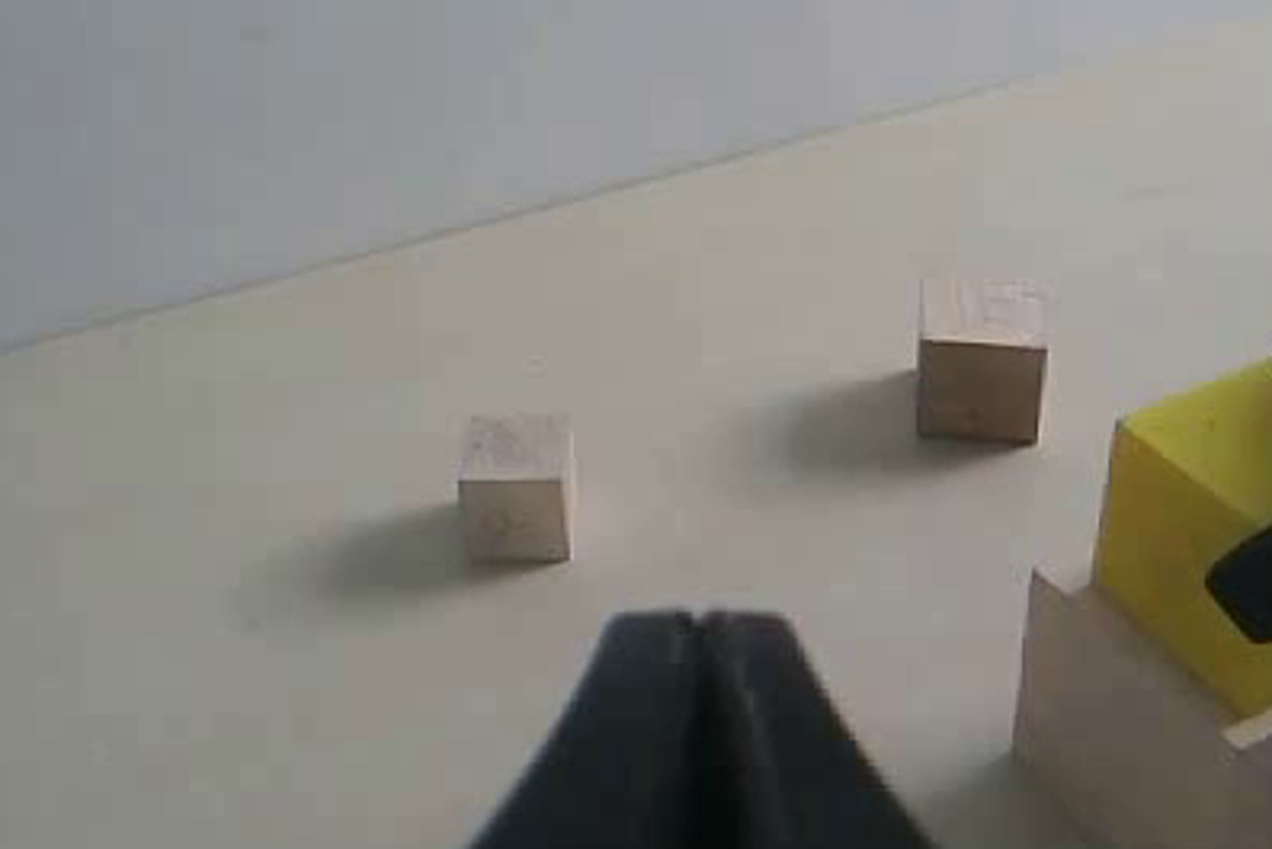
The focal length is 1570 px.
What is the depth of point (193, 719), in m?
0.53
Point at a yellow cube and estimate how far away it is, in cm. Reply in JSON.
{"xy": [1231, 453], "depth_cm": 41.2}
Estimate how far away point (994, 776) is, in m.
0.50
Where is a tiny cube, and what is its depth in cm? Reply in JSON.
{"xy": [514, 459], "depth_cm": 57.8}
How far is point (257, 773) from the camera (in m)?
0.51
